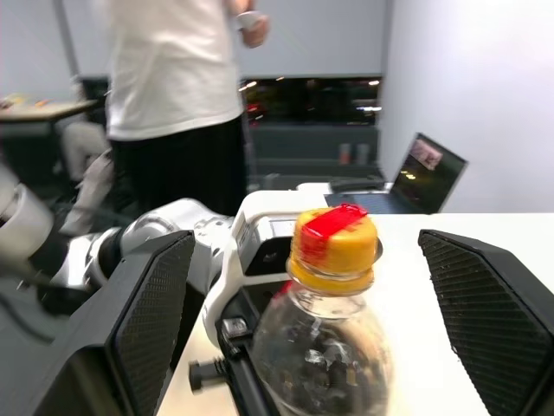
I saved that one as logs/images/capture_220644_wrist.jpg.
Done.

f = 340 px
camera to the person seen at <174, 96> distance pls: 0.875 m, roughly.
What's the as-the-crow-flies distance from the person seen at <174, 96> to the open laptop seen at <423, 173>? Roughly 0.729 m.
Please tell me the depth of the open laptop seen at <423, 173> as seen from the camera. About 0.993 m.
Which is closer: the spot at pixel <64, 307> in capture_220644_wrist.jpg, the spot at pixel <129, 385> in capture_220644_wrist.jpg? The spot at pixel <129, 385> in capture_220644_wrist.jpg is closer.
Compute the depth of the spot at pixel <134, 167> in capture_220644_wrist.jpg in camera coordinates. Depth: 0.904 m.
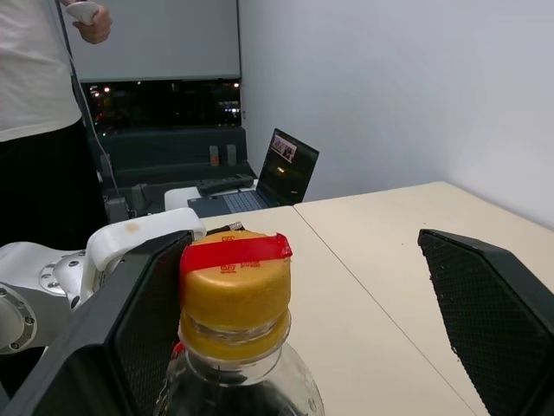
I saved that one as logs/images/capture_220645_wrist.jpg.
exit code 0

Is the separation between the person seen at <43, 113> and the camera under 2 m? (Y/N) Y
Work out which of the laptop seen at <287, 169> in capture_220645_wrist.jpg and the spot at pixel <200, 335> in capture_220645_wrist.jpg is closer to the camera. The spot at pixel <200, 335> in capture_220645_wrist.jpg is closest.
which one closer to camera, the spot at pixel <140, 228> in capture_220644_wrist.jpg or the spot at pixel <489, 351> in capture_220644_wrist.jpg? The spot at pixel <489, 351> in capture_220644_wrist.jpg, I think.
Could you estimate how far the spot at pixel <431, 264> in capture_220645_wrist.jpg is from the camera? Roughly 0.098 m from the viewpoint.
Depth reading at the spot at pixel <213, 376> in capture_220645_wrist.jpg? About 0.089 m.
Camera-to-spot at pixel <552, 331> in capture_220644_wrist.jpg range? That's 0.060 m.
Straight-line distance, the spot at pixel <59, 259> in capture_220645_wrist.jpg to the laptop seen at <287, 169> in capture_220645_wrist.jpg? Looks like 0.812 m.
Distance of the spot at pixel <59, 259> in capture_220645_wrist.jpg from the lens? Depth: 0.242 m.
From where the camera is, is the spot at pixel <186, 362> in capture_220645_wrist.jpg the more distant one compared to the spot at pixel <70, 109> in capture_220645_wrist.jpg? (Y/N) N
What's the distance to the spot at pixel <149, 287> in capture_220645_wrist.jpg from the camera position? It's roughly 0.069 m from the lens.
